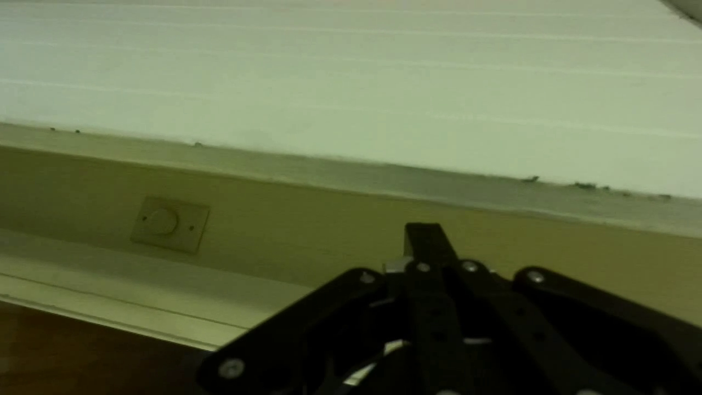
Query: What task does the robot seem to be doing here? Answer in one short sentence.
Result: No clear task can be made out, as the gripper is just in front of a wall and isn't visibly holding anything.
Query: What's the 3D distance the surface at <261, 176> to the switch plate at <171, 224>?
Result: 46.1 cm or so.
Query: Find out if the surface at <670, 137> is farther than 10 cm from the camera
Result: yes
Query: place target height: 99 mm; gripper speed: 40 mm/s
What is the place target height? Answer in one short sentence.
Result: The place target height is 99 mm.
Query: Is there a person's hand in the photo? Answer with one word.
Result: No
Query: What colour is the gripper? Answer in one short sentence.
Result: The gripper is black.
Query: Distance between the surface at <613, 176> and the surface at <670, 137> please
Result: Looks like 4.2 cm.
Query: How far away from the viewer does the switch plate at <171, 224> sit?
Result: It's roughly 58.2 cm from the lens.
